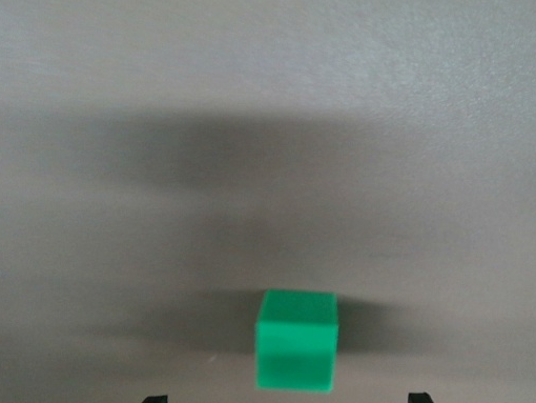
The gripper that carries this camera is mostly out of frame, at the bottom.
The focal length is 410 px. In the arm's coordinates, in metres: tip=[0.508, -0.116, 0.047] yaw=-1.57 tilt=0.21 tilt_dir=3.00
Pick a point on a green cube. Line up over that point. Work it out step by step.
Green cube: at (297, 322)
Spot straight below the gripper: (293, 364)
Offset right in the picture ≈ 0.003 m
Offset up in the picture ≈ 0.020 m
Picture right, in the arm's axes = (cos(yaw), sin(yaw)) = (cos(-1.57), sin(-1.57)) = (0.001, -1.000)
Picture up, in the arm's axes = (-sin(yaw), cos(yaw)) = (1.000, 0.001)
Move = offset right * picture right + offset up * picture up = 0.003 * (0.001, -1.000) + 0.020 * (1.000, 0.001) = (0.020, -0.003) m
Goal = tip + move = (0.508, -0.116) + (0.020, -0.003) = (0.528, -0.119) m
Distance to move = sqrt(0.020^2 + (-0.003)^2) = 0.02022 m
Lined up to begin with (within 0.02 m)? 0.02022 >= 0.02, so no
